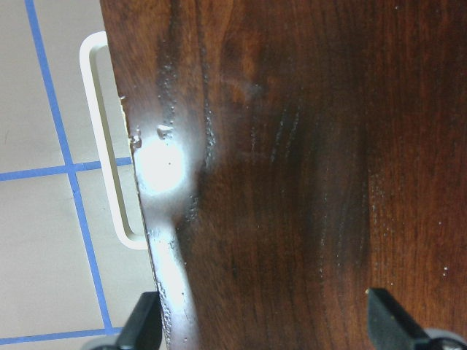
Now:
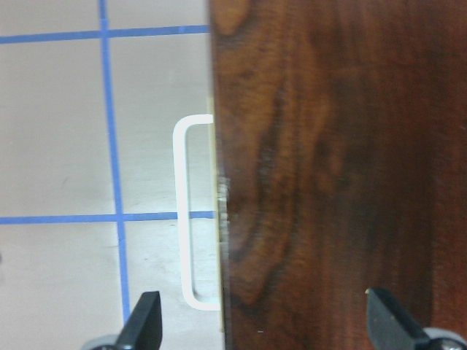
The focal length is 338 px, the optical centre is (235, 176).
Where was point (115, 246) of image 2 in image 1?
[71, 199]
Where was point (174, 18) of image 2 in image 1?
out of view
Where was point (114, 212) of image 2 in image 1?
[63, 163]
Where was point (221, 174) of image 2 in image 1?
[117, 92]
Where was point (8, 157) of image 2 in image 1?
out of view
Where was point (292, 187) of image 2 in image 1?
[201, 100]
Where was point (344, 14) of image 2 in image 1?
out of view
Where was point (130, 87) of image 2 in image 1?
[59, 22]
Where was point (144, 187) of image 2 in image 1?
[91, 133]
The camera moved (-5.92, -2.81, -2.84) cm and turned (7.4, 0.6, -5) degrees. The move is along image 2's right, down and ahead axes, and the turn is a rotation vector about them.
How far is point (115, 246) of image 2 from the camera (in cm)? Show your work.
In image 1: (71, 199)
Lens distortion: small
With the camera's turn undone = (71, 199) rotated by (-7.4, -0.6, 5) degrees = (61, 229)
Disparity in x = 61 - 115 = -54 px
Pixels from centre = 61 - 235 = -174 px
Depth = (focal length * move right - pixels from centre * move ahead) / disparity = (338 * (-5.92) - (-174) * (-2.84)) / (-54) = (-2000.96 - 494.16) / (-54) = -2495.12 / (-54) = 46.2 cm
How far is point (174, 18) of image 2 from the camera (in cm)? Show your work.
In image 1: out of view, so can't triangulate
Depth by eye ≈ 42.8 cm
